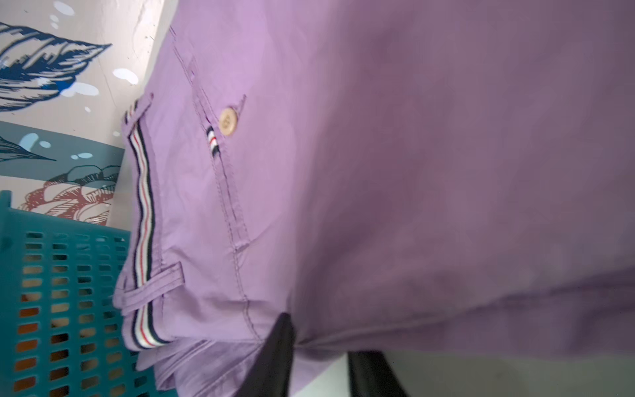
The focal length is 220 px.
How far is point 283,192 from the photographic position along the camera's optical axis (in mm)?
107

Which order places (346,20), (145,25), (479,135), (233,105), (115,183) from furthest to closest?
(115,183) → (145,25) → (233,105) → (346,20) → (479,135)

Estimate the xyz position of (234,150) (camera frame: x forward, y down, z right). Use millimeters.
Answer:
(132, -26, -49)

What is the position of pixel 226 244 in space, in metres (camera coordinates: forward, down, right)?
(0.127, 0.025, -0.051)

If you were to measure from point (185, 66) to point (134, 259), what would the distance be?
0.143 metres

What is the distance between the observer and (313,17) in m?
0.100

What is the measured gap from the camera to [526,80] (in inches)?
2.26

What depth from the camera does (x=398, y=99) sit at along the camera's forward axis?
0.076 metres

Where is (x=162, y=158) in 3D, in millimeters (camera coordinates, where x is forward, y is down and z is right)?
(181, -29, -125)

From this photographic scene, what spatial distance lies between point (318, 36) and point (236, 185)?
82 mm

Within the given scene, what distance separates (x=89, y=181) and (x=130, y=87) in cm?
17.8

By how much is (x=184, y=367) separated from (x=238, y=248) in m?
0.086

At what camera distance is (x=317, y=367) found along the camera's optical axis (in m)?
0.081

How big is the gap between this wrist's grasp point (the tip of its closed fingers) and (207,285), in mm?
73

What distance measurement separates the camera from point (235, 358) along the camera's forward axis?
4.61 inches

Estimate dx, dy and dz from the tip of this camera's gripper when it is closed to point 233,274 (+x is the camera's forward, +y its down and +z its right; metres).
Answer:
(0.025, -0.012, -0.045)

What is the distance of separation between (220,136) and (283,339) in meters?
0.116

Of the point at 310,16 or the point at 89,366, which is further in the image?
the point at 89,366

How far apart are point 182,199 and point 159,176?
4.3 centimetres

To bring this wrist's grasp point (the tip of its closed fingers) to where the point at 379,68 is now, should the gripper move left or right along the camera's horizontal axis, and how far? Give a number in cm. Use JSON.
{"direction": "right", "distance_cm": 2.2}

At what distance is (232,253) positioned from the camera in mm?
123

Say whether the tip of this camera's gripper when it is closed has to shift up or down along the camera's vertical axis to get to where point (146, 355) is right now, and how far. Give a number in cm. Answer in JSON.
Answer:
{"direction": "down", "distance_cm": 4.8}

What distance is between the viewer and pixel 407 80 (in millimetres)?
75

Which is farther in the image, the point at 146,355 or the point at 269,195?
the point at 146,355

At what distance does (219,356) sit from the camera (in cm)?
12.5

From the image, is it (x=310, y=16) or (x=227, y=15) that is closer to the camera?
(x=310, y=16)

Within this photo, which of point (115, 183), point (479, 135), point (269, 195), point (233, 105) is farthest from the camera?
point (115, 183)
